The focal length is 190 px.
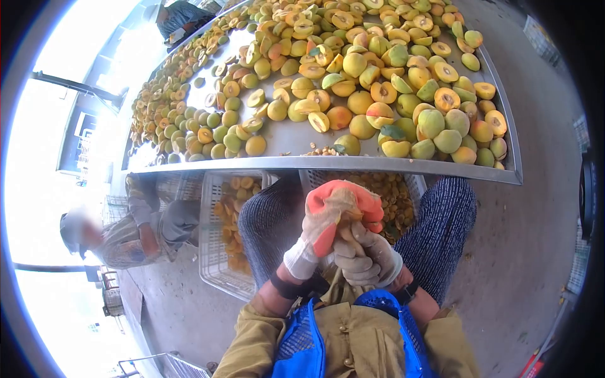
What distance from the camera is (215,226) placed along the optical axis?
33.80 inches

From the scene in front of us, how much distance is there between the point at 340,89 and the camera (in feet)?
1.28

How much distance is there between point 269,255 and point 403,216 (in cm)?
52.1

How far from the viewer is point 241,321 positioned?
0.985 feet

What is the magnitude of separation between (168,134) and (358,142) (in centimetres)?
82.1

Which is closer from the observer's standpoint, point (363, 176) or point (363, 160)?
point (363, 160)

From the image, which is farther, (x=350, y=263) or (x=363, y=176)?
(x=363, y=176)

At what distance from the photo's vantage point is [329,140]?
0.44 m

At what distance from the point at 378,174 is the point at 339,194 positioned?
55.0 centimetres

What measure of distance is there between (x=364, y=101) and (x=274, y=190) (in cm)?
31.4

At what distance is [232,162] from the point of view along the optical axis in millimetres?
520

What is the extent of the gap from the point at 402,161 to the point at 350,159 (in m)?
0.10

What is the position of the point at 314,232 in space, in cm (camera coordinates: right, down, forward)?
(2.0, 5.2, 27.0)

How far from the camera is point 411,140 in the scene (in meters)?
0.33

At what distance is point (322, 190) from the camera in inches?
11.05

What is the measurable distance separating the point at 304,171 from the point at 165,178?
1074 mm

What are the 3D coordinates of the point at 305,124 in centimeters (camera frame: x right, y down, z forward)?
(1.1, -17.7, 46.2)

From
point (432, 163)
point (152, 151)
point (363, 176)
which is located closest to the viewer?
point (432, 163)

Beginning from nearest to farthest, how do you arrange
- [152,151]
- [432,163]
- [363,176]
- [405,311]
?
[405,311]
[432,163]
[363,176]
[152,151]

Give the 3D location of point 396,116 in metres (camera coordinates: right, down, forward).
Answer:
(0.220, -0.181, 0.376)

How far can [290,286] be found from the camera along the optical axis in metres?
0.31

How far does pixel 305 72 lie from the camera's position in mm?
406

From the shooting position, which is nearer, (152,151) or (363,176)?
(363,176)
